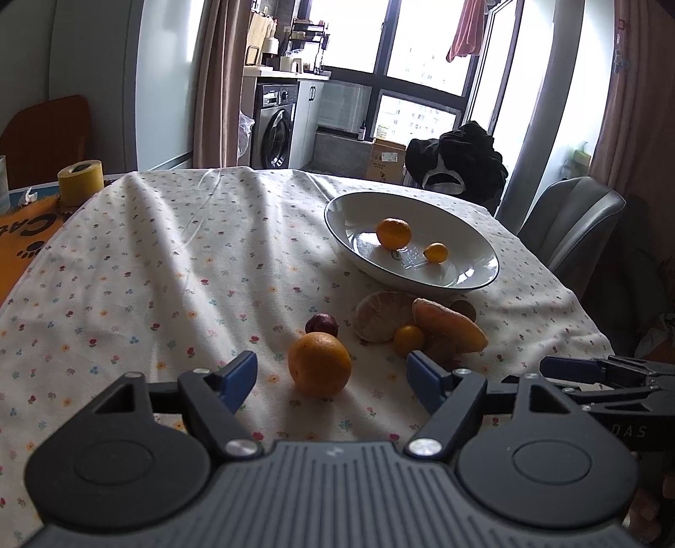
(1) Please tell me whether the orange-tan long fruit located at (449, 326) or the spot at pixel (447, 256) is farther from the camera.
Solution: The spot at pixel (447, 256) is the farther one.
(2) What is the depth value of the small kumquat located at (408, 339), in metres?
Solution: 0.231 m.
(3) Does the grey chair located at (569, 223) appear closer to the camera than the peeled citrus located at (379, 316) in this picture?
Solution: Nope.
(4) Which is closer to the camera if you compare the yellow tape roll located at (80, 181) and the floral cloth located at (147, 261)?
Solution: That would be the floral cloth.
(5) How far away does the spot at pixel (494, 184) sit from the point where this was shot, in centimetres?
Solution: 111.3 cm or so.
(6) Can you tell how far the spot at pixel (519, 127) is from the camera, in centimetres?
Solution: Maybe 130.3 cm.
